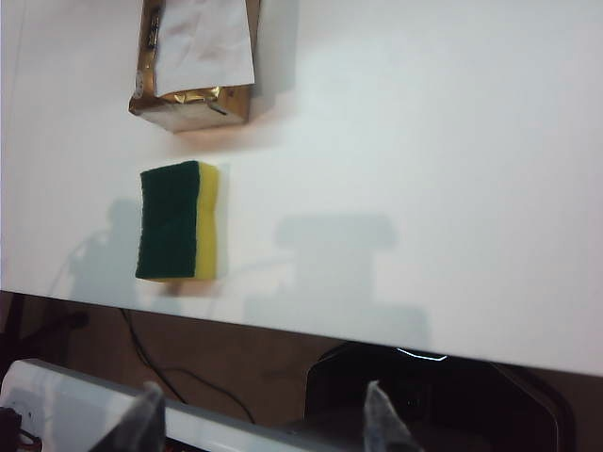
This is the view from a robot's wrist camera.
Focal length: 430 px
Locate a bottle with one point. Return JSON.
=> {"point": null}
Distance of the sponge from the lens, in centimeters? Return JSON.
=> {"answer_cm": 37.1}
